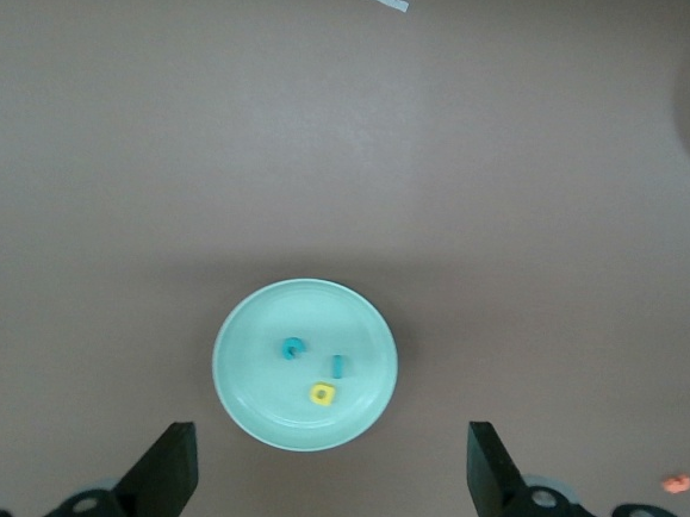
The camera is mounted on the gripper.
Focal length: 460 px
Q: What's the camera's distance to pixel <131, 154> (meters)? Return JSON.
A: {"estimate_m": 0.490}
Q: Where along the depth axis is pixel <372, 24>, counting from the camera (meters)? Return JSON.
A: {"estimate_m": 0.477}
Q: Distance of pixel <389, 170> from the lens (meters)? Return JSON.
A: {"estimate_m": 0.501}
